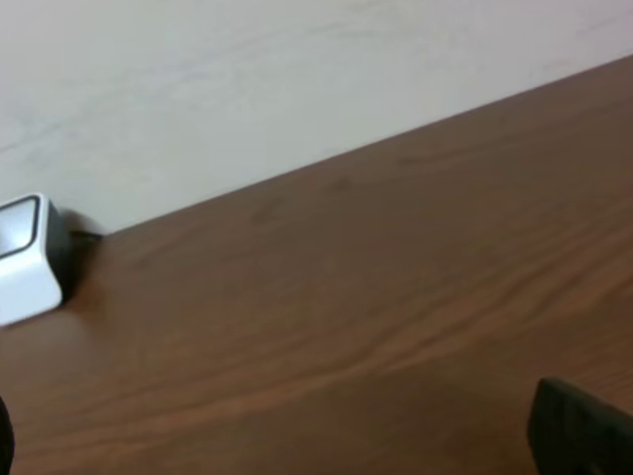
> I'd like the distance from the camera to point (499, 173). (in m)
0.467 m
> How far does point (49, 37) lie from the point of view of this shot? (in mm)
481 mm
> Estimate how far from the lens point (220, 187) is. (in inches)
23.0 in
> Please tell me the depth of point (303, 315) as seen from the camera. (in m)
0.377 m
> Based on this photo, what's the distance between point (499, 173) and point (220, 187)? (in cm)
29.4 cm
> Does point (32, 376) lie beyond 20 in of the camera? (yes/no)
no
